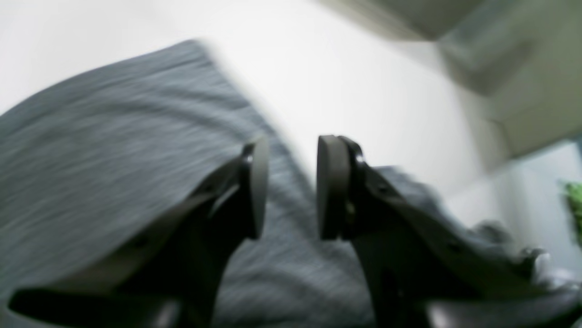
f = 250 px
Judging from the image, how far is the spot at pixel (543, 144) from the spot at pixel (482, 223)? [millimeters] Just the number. 318
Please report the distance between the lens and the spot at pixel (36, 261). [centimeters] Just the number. 14.5
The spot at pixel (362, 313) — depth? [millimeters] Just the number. 231
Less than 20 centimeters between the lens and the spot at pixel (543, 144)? nope
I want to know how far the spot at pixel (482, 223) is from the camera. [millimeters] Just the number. 384
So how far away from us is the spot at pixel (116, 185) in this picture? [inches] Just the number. 7.1
